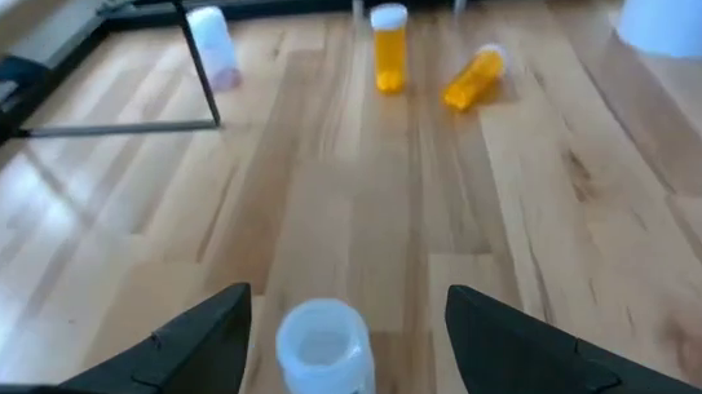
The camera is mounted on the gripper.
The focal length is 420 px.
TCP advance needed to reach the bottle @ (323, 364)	2.7 centimetres
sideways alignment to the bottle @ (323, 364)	Left: 0.9 centimetres
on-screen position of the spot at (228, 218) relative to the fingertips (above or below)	Above
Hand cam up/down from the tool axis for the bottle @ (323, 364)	Down
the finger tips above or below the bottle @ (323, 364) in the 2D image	Above
